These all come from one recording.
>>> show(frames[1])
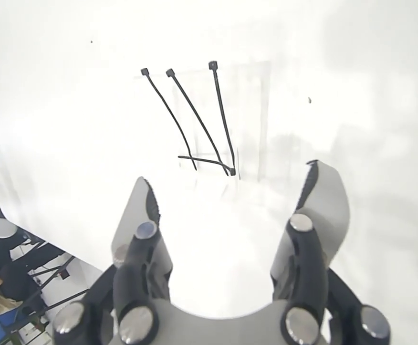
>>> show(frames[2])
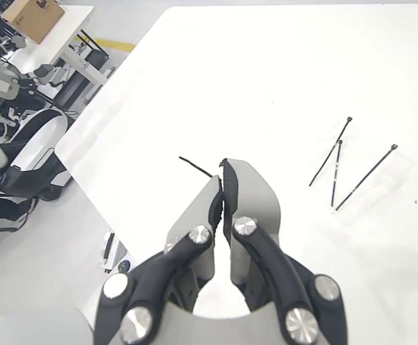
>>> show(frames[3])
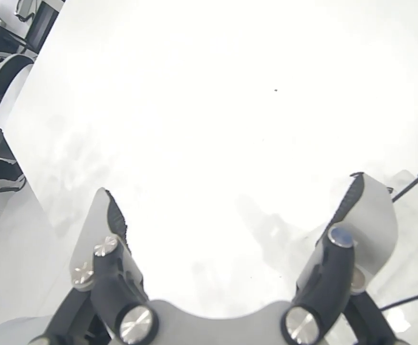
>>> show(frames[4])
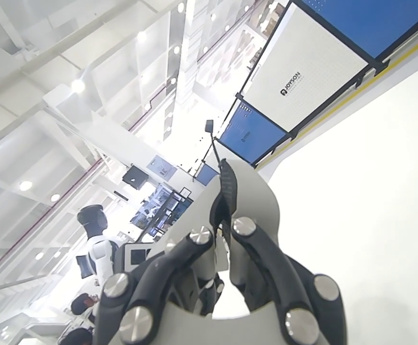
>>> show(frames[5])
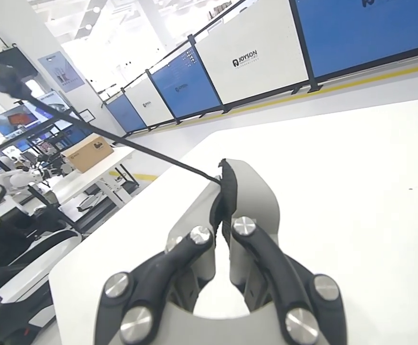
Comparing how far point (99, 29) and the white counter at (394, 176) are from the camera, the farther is point (99, 29).
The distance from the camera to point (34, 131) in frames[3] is 47 centimetres.
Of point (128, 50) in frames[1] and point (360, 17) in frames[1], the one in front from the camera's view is point (360, 17) in frames[1].
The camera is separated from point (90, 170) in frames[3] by 36 centimetres.
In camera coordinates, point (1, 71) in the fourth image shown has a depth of 416 centimetres.
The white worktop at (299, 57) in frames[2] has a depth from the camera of 37 centimetres.
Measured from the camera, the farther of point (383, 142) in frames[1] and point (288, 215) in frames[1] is point (288, 215) in frames[1].
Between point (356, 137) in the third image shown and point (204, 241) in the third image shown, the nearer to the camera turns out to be point (356, 137) in the third image shown.
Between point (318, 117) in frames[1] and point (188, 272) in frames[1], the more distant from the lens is point (188, 272) in frames[1].
